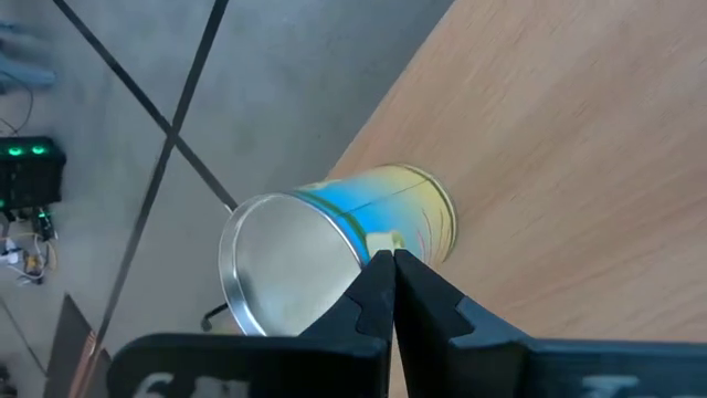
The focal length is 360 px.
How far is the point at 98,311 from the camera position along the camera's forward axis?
2.984 meters

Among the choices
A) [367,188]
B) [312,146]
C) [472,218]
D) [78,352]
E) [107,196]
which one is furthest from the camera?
[78,352]

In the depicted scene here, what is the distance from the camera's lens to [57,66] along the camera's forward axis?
2454mm

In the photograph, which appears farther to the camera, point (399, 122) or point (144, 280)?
point (144, 280)

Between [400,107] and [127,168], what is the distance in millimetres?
2577

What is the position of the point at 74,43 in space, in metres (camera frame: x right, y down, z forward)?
(-1.819, -1.027, 2.281)

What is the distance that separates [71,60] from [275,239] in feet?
9.968

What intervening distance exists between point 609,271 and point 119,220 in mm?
2932

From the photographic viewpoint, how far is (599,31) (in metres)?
0.143

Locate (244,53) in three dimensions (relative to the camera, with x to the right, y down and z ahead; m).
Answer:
(-0.491, -0.655, 1.561)

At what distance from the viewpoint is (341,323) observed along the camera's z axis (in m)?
0.062

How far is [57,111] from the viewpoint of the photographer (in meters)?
2.592

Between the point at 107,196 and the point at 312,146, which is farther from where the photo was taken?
the point at 107,196

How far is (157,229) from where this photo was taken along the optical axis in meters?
2.253

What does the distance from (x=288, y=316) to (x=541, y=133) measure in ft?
0.445

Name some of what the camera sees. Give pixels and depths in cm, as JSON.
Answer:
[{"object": "yellow-labelled can", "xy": [330, 260], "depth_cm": 13.2}]

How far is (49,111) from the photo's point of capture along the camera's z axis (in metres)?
2.661

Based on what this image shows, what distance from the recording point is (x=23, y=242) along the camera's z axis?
3174 mm
